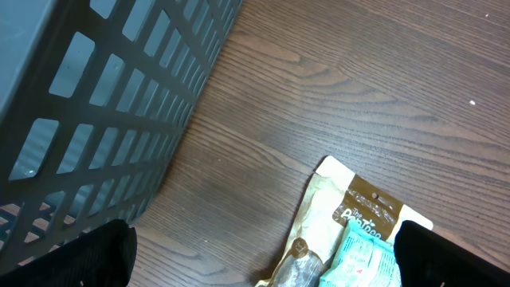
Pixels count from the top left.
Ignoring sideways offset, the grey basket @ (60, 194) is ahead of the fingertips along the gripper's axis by 0.04m.
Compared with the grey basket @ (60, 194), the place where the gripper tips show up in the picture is lower.
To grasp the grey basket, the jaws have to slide left.
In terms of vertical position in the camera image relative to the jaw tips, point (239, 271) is further down.
